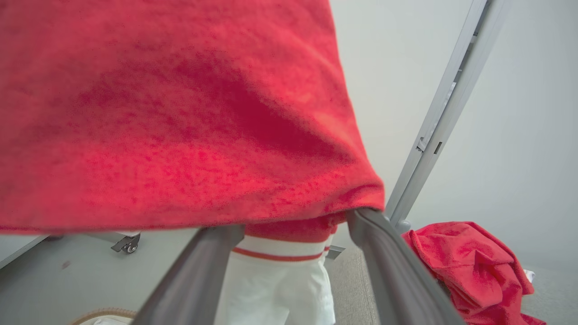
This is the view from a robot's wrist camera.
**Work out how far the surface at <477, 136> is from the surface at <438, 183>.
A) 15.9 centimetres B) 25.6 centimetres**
A) 15.9 centimetres

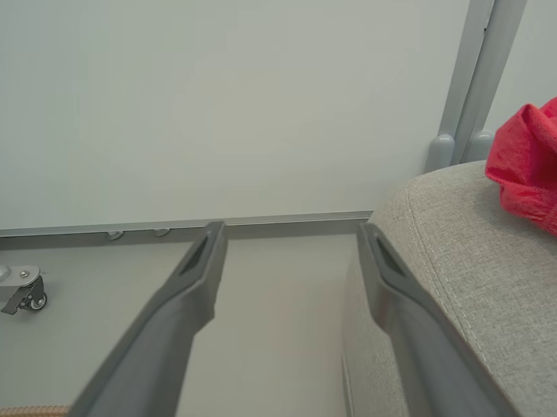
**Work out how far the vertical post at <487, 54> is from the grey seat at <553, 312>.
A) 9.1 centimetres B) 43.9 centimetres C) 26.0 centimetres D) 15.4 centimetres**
B) 43.9 centimetres

